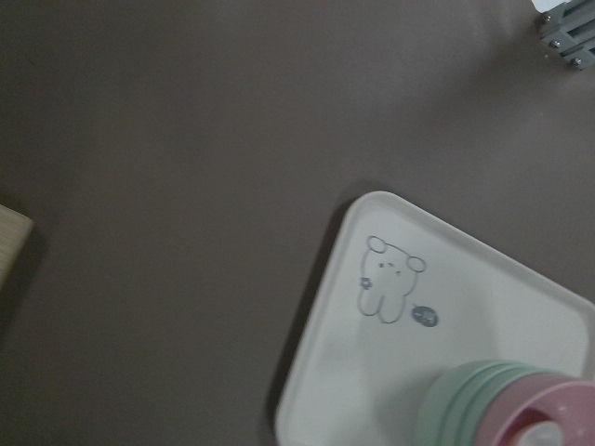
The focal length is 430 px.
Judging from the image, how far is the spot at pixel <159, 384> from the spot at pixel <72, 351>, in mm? 58 millimeters
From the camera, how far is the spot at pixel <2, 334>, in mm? 253 millimeters
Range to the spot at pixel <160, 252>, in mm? 290 millimeters
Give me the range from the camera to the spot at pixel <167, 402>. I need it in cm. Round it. 29 centimeters
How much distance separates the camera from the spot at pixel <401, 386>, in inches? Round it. 14 inches
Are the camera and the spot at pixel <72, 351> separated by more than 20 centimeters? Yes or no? yes
